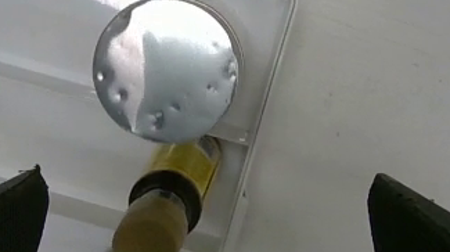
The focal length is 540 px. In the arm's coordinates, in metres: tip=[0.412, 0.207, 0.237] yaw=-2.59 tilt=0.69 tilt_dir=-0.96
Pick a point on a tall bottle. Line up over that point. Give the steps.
Tall bottle: at (190, 169)
Where the gripper would land: (221, 132)
Gap right in the image ≈ -0.021 m
Gap up in the image ≈ -0.034 m
Image right, in the arm's axes = (cos(yaw), sin(yaw)) = (cos(-2.59), sin(-2.59)) = (-0.852, -0.524)
Image up, in the arm's axes = (-sin(yaw), cos(yaw)) = (0.524, -0.852)
Move = gap right × image right + gap up × image up = -0.021 × (-0.852, -0.524) + (-0.034) × (0.524, -0.852) = (0.000, 0.040) m
New position = tip + move = (0.412, 0.207) + (0.000, 0.040) = (0.412, 0.247) m
Length of the move = √(0.000² + 0.040²) = 0.040 m
Lined up before moving (within 0.02 m)? 0.040 ≥ 0.02, so no
